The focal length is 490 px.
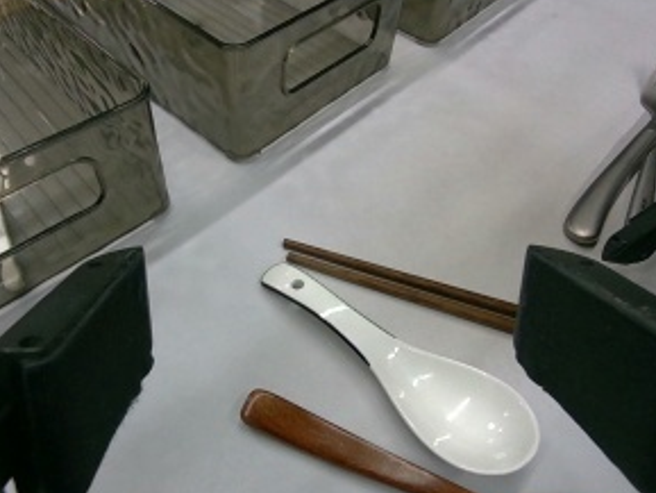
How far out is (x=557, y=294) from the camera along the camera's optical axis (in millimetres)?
88

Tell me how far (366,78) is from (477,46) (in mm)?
103

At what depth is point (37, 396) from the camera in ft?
0.200

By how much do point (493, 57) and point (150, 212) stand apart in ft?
0.907

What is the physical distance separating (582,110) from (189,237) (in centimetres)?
27.7

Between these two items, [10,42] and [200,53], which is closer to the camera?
[200,53]

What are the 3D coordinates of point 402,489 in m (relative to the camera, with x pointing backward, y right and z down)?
(-0.189, 0.028, 0.092)

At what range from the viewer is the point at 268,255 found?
25.1 centimetres

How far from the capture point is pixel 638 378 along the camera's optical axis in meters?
0.074

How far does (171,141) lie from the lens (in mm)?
291

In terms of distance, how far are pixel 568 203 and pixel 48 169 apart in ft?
0.887

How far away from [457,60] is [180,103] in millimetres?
206

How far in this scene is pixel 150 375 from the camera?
0.208 metres

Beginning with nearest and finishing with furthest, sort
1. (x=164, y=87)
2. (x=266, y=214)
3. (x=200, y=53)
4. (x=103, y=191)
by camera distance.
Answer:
1. (x=103, y=191)
2. (x=200, y=53)
3. (x=266, y=214)
4. (x=164, y=87)

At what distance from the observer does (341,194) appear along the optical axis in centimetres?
28.0

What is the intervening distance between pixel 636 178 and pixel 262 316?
244mm

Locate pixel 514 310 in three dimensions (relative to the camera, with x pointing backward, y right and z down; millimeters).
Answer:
(-243, 89, 30)

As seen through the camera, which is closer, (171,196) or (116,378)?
(116,378)

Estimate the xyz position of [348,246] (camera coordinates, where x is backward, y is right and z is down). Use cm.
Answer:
(-25.9, 1.0, 0.0)

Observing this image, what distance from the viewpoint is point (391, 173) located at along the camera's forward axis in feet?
0.961

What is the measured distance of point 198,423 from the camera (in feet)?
0.656

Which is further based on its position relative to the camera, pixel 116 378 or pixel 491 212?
pixel 491 212

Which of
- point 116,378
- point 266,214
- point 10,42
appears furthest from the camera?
point 10,42
